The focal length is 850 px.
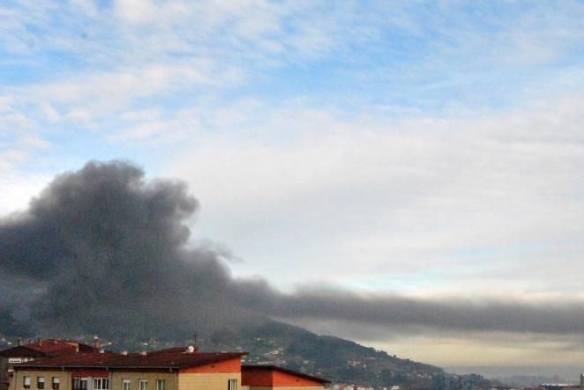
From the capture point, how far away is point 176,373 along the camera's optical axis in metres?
55.9

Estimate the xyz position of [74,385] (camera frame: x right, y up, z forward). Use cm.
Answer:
(-1590, -1398, 6235)

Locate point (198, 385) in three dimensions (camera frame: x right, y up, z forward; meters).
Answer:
(-6.30, -12.83, 57.01)

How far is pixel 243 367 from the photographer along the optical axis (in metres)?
62.3

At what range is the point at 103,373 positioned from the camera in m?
60.7

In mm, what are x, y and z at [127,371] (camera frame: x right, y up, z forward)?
(-11448, -12390, 59268)

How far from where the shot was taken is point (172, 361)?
58.3 metres

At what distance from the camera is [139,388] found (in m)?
58.1

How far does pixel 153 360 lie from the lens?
5966cm

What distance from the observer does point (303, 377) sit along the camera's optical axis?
6382 centimetres

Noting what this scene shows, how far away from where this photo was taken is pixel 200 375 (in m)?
57.3

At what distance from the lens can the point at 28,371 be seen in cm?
6616
